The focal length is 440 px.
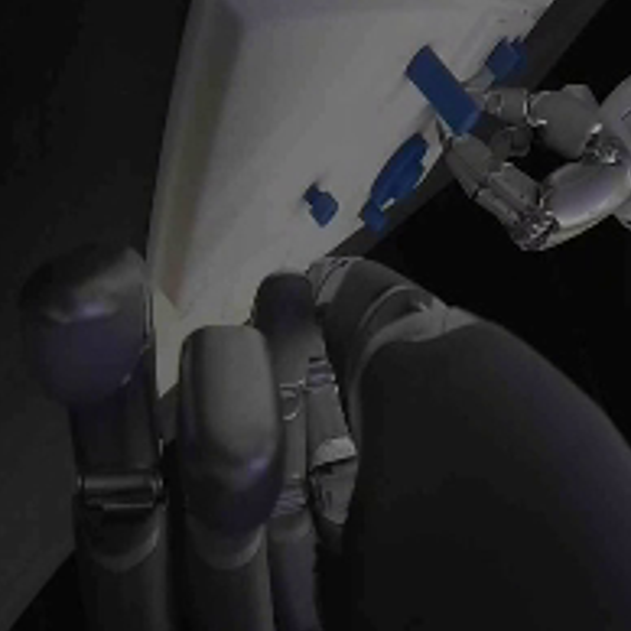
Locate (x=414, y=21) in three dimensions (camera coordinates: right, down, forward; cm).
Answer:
(3.6, -9.7, 16.3)

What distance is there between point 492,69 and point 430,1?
0.158 m

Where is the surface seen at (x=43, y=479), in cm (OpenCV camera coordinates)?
(-14.1, 6.1, 20.0)

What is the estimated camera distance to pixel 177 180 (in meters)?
0.136

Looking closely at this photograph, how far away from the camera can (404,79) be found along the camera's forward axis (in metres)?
0.207

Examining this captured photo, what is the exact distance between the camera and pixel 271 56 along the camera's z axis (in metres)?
0.113

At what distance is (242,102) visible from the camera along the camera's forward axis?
11.7 centimetres

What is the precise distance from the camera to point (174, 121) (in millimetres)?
125

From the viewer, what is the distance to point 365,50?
152 millimetres

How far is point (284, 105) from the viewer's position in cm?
13.7

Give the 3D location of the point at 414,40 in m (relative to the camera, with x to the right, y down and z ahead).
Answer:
(0.039, -0.098, 0.178)

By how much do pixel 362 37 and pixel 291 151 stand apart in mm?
43

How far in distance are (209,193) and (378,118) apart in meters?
0.114

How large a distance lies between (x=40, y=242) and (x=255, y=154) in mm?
69

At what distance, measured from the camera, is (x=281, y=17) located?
10.5 cm

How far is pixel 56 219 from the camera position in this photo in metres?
0.115

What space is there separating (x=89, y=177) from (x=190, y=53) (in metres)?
0.038
